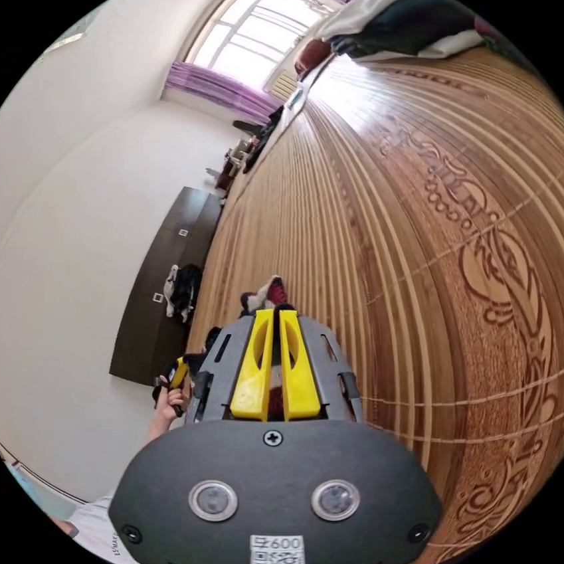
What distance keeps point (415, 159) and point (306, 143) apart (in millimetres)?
515

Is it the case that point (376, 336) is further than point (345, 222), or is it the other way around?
point (345, 222)

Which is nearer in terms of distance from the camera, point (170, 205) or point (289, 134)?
point (289, 134)

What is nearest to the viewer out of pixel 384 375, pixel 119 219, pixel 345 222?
pixel 384 375

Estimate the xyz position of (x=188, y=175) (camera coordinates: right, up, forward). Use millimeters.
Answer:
(-1568, 1816, 2677)

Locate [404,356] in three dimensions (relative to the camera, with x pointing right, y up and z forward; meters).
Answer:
(0.109, -0.064, 0.138)

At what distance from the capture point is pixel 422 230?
147 millimetres

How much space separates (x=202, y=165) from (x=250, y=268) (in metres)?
3.395

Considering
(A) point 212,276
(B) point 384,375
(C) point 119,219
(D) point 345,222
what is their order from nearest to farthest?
(B) point 384,375 → (D) point 345,222 → (A) point 212,276 → (C) point 119,219

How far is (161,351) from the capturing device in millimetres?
1662

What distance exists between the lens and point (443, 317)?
11.4 centimetres

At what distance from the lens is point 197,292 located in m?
1.566

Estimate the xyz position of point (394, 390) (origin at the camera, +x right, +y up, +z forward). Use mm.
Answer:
(103, -97, 136)

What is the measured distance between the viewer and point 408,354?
5.33 inches

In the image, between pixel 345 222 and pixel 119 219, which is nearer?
pixel 345 222

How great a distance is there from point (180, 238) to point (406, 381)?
2.634 meters

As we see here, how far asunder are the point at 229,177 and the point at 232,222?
214.0 centimetres

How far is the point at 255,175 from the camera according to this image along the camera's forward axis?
1.077 meters

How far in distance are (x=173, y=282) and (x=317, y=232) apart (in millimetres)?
1501

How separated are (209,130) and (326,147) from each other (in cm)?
465.4

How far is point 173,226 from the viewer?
87.95 inches

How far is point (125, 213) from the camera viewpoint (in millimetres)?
1929

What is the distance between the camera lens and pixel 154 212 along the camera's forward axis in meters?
2.181
